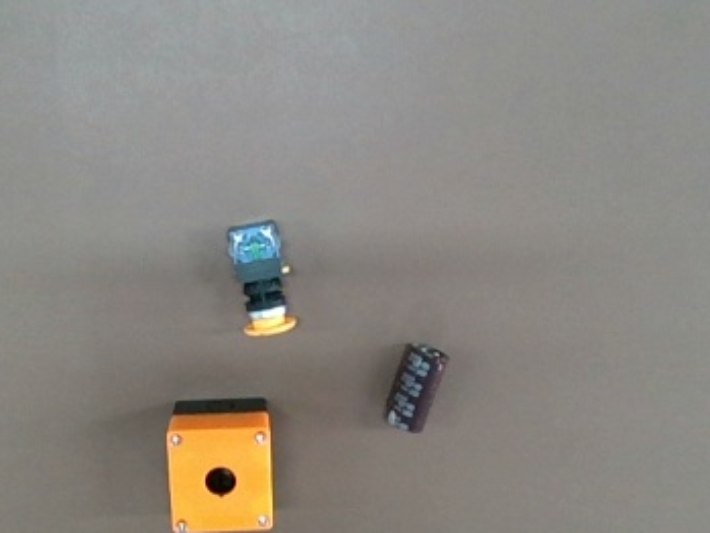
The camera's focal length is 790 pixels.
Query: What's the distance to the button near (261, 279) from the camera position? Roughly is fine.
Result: 551 mm.
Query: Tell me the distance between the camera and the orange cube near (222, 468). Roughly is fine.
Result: 548 mm.
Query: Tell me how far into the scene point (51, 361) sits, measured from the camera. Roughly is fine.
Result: 568 mm.
